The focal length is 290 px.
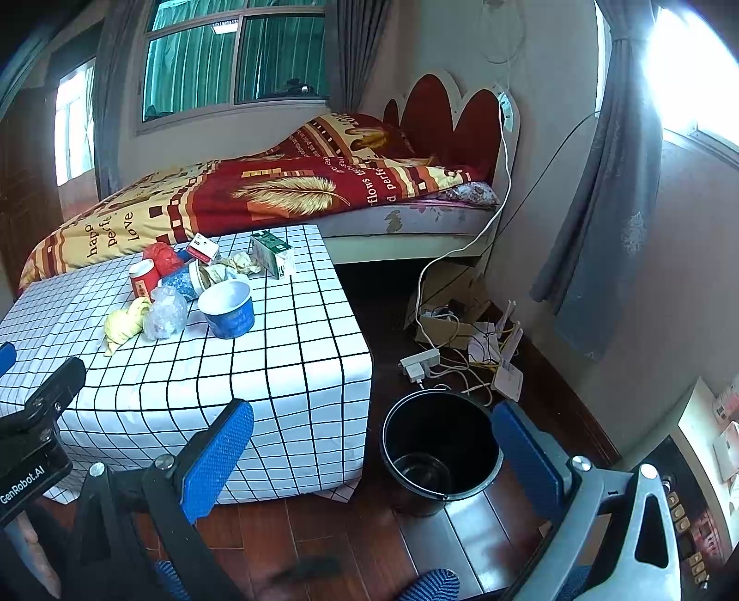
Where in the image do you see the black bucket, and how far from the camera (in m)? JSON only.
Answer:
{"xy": [439, 444], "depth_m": 0.649}

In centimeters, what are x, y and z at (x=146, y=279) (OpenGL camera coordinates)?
(-38.7, 7.0, -37.0)

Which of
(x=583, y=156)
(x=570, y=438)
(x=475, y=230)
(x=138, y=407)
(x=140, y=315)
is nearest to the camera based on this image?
(x=138, y=407)

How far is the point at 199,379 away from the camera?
30.0cm

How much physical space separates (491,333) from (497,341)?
4.4 cm

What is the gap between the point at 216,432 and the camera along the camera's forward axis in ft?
0.29

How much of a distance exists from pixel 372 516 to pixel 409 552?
12.8 centimetres

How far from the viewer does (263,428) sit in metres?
0.35

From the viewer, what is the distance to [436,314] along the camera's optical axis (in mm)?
1121

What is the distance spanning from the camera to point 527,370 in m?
0.96

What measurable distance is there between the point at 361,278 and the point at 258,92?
1.77m

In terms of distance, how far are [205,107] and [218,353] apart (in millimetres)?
2205

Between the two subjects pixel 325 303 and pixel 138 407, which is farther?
pixel 325 303

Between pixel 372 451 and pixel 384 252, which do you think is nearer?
pixel 372 451

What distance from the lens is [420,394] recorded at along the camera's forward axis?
0.56 m

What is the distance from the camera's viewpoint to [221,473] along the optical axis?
0.08 metres

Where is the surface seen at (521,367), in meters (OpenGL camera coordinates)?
(0.568, -0.182, -0.963)

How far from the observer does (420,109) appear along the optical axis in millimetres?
1307
